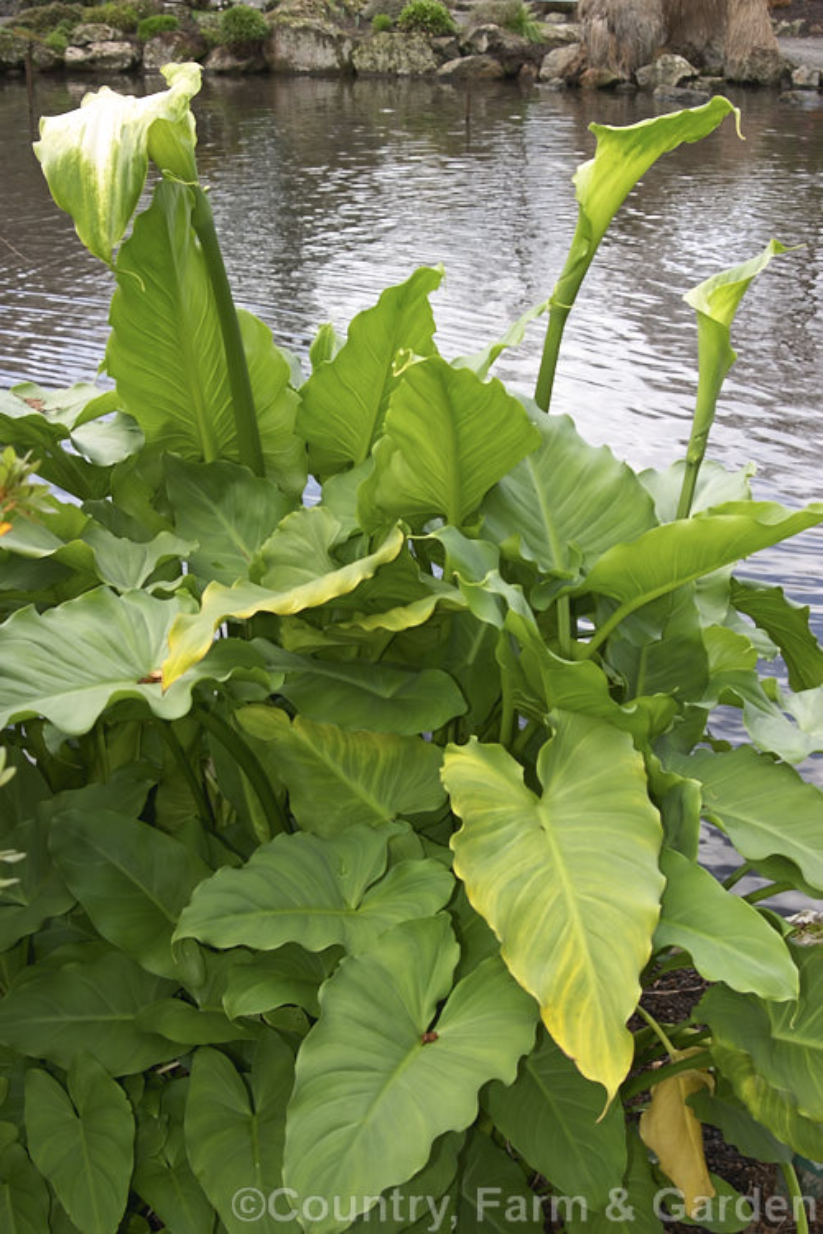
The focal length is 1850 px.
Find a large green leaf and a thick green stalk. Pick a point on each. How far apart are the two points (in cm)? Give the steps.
Large green leaf: at (565, 877), depth ≈ 185.9 cm
Thick green stalk: at (231, 336), depth ≈ 218.3 cm
Offset in the image plane ≈ 69.9 cm
Depth offset = 218.3 - 185.9 = 32.4 cm
Total distance = √(offset in the image plane² + depth offset²) = √(69.9² + 32.4²) = 77.0 cm
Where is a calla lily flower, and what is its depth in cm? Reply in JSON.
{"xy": [117, 153], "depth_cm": 196.1}
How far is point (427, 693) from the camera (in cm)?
208.9
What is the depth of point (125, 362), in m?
2.323
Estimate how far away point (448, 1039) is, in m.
1.890
